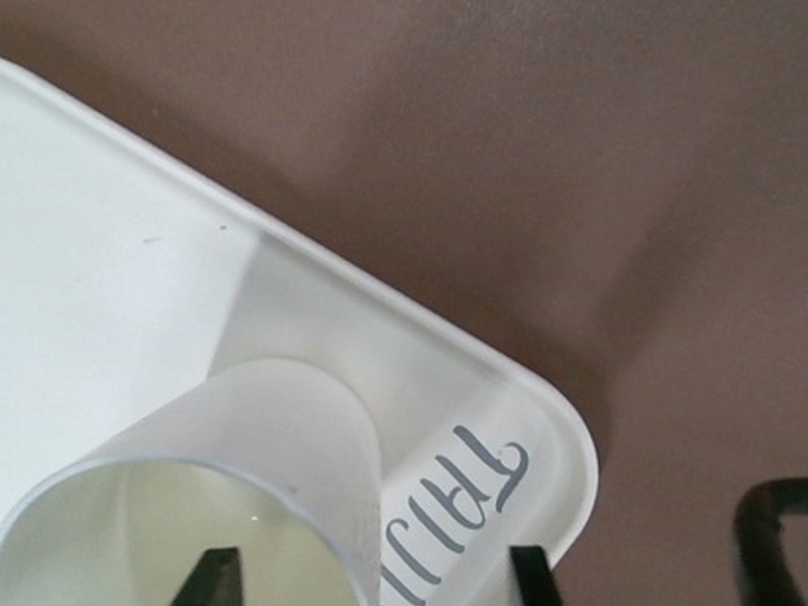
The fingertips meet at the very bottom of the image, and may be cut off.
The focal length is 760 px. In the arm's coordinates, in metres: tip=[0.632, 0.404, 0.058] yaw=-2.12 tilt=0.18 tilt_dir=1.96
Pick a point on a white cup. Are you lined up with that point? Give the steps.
White cup: at (257, 461)
Spot straight below the gripper: (372, 579)
Gap right in the picture ≈ -0.020 m
Gap up in the picture ≈ 0.032 m
Picture right, in the arm's axes = (cos(yaw), sin(yaw)) = (cos(-2.12), sin(-2.12)) = (-0.522, -0.853)
Picture up, in the arm's axes = (-sin(yaw), cos(yaw)) = (0.853, -0.522)
Move = gap right × picture right + gap up × picture up = -0.020 × (-0.522, -0.853) + 0.032 × (0.853, -0.522) = (0.038, 0.000) m
New position = tip + move = (0.632, 0.404) + (0.038, 0.000) = (0.670, 0.404) m
Distance to move = √(0.038² + 0.000²) = 0.038 m
Lined up (within 0.02 m)? 0.038 ≥ 0.02, so no
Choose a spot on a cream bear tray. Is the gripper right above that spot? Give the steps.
Cream bear tray: at (18, 279)
Spot straight below the gripper: (372, 579)
Gap right in the picture ≈ -0.108 m
Gap up in the picture ≈ 0.054 m
Picture right, in the arm's axes = (cos(yaw), sin(yaw)) = (cos(-2.12), sin(-2.12)) = (-0.522, -0.853)
Picture up, in the arm's axes = (-sin(yaw), cos(yaw)) = (0.853, -0.522)
Move = gap right × picture right + gap up × picture up = -0.108 × (-0.522, -0.853) + 0.054 × (0.853, -0.522) = (0.102, 0.064) m
New position = tip + move = (0.632, 0.404) + (0.102, 0.064) = (0.734, 0.468) m
Distance to move = √(0.102² + 0.064²) = 0.120 m
Lined up (within 0.02 m)? 0.120 ≥ 0.02, so no
